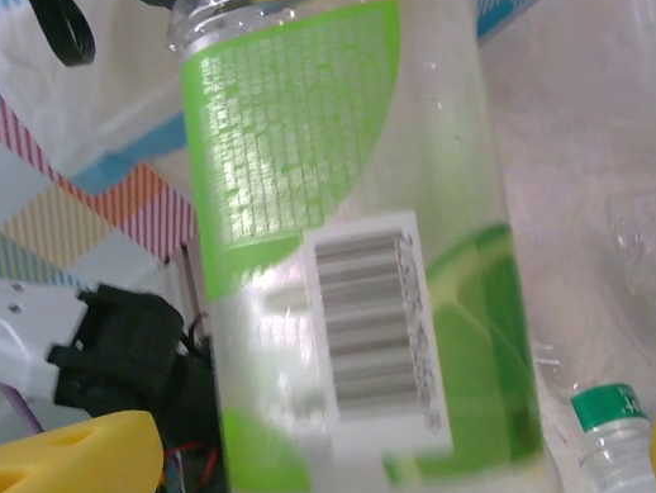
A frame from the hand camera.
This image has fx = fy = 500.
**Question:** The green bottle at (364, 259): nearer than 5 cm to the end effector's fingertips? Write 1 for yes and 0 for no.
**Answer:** 1

